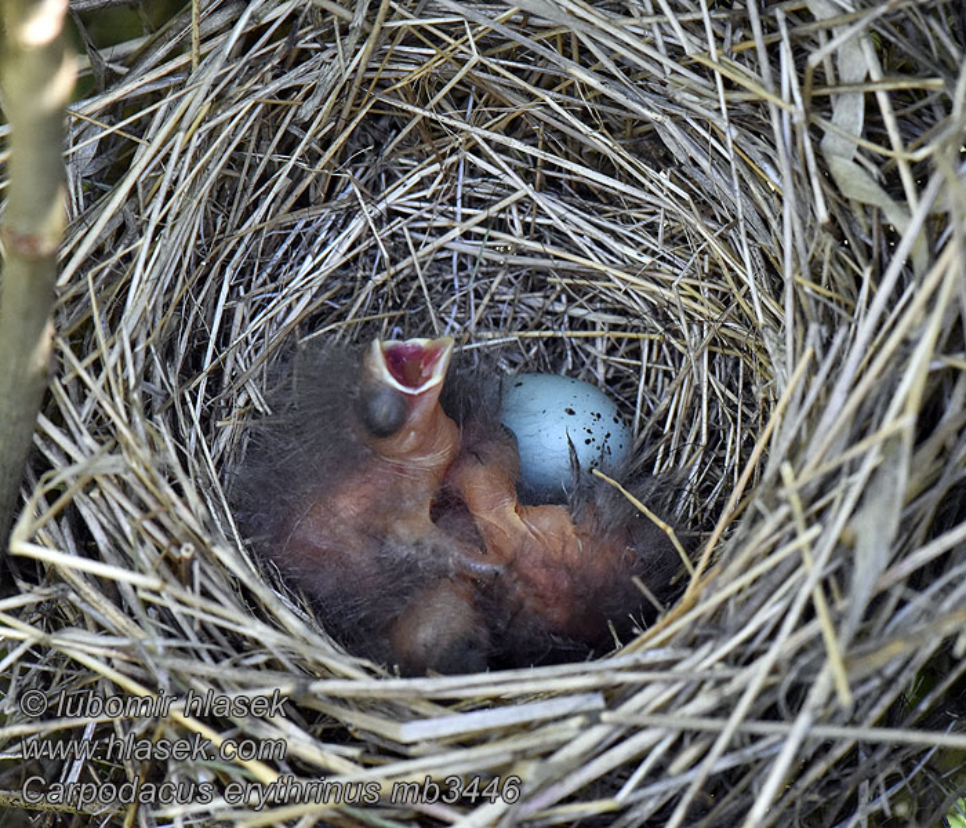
Relative to the point at (667, 671), the speckled egg near (559, 422) is further back by 4.0 centimetres.
The distance from the camera to the point at (427, 456) comes out to 17.0 centimetres.
The 3D distance between the point at (667, 671) and the speckled egg near (559, 422) comes to 4.8 centimetres.
The direct distance between the point at (427, 456) and the point at (451, 471) works out to 0.5 centimetres.
The point at (451, 471) is at a depth of 17.3 centimetres.
The point at (812, 258) appears at a camera distance of 15.1 centimetres.
